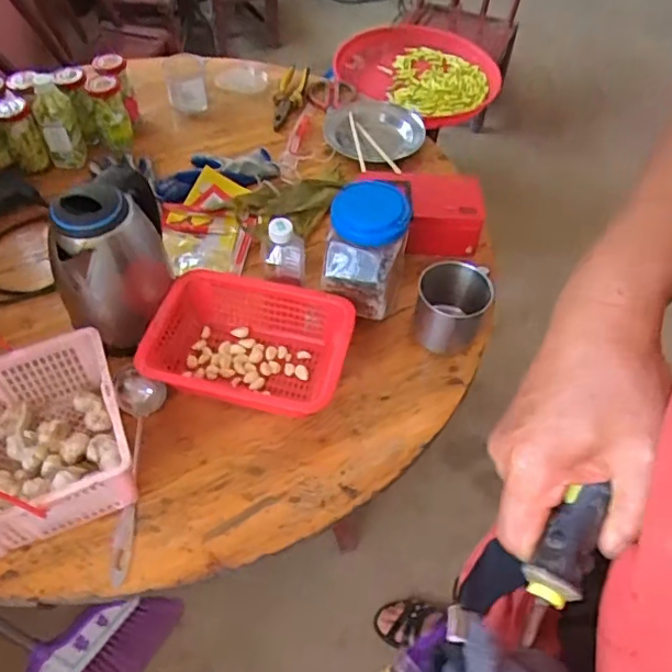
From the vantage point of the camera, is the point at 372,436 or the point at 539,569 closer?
the point at 539,569

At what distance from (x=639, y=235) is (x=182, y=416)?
0.63 m

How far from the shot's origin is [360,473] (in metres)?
0.76

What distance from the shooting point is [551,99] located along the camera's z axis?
1920 millimetres

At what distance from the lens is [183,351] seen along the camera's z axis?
2.801 feet

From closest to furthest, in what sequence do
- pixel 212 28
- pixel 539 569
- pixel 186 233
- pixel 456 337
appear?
pixel 539 569
pixel 456 337
pixel 186 233
pixel 212 28

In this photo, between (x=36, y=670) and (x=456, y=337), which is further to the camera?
(x=36, y=670)

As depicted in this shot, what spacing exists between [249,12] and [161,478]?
6.443 ft

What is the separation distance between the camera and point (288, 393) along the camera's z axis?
822mm

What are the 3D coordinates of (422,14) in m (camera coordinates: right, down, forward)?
(0.251, -0.934, 1.775)

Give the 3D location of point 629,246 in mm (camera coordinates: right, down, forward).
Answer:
(141, -43, 292)

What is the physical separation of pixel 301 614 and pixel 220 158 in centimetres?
92.9

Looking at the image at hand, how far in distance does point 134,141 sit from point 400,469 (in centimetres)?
76.2

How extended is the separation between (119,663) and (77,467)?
25.22 inches

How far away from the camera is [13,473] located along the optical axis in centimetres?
72.7

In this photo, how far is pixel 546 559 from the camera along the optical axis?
11.08 inches

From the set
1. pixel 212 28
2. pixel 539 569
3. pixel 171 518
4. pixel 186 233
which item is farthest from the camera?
pixel 212 28

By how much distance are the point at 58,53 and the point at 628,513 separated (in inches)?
74.99

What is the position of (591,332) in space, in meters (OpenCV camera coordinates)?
(0.118, -0.002, 0.283)

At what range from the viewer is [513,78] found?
1.85 m

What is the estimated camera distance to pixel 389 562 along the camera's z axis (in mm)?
1366

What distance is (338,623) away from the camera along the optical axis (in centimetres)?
129.8
